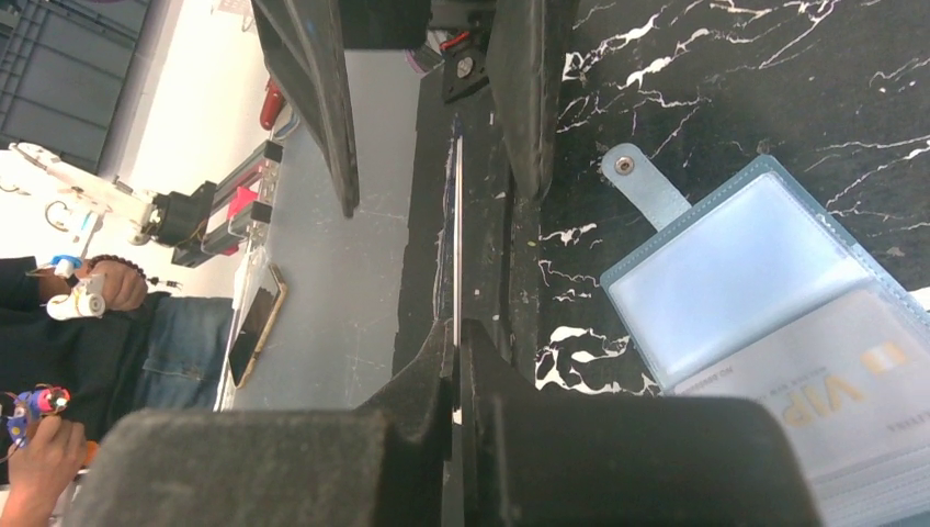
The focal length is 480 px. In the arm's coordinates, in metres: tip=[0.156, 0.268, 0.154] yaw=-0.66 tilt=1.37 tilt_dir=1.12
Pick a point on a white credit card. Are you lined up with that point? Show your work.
White credit card: pixel (835, 372)
Going straight down, the gripper lands at: (649, 380)
Error right in the image ≈ 0.077 m
Error up in the image ≈ -0.010 m
Image right, in the arm's axes = (cos(yaw), sin(yaw)) = (cos(-0.66), sin(-0.66)) = (0.790, -0.613)
Image up, in the arm's axes = (-sin(yaw), cos(yaw)) = (0.613, 0.790)
Move = error right × image right + error up × image up = 0.077 × (0.790, -0.613) + (-0.010) × (0.613, 0.790) = (0.055, -0.055) m
New position = tip + move = (0.156, 0.268) + (0.055, -0.055) = (0.211, 0.213) m
Distance to move = √(0.055² + (-0.055)²) = 0.078 m
Lined up (within 0.02 m)? 0.078 ≥ 0.02, so no
